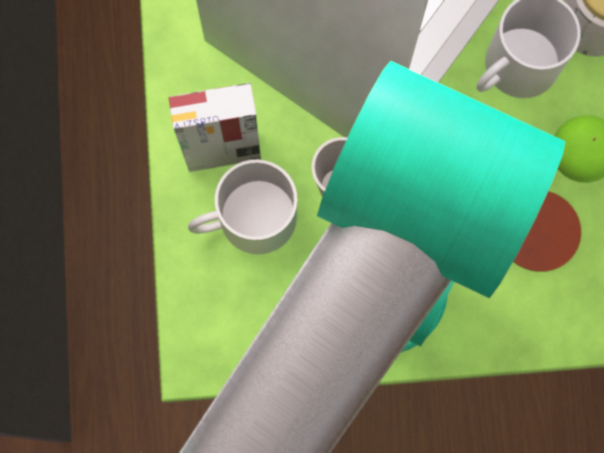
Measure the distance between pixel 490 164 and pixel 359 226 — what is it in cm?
8.9

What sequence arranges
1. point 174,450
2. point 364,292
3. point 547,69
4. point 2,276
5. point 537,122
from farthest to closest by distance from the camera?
point 174,450 > point 2,276 > point 537,122 > point 547,69 > point 364,292

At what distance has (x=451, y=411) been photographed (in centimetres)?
194.1

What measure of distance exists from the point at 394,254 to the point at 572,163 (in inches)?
25.89

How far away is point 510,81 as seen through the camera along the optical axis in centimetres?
131.2

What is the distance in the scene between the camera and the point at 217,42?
133.8 centimetres

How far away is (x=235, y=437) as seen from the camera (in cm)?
71.8

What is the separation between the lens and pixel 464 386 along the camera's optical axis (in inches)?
76.78

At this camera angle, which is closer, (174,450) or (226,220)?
(226,220)

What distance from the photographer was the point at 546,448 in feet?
6.326

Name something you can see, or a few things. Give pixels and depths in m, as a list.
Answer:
- mug (532, 44): 1.364 m

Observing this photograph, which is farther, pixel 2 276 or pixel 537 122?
pixel 2 276

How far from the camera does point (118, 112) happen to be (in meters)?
2.054

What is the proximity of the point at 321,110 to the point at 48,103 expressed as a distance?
80.5 cm

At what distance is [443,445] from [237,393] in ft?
4.158

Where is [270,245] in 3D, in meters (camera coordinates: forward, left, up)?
(1.273, 0.036, -0.022)

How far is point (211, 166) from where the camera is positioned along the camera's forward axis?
4.339ft

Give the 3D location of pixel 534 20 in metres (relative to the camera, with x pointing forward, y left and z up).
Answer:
(1.340, -0.280, 0.247)
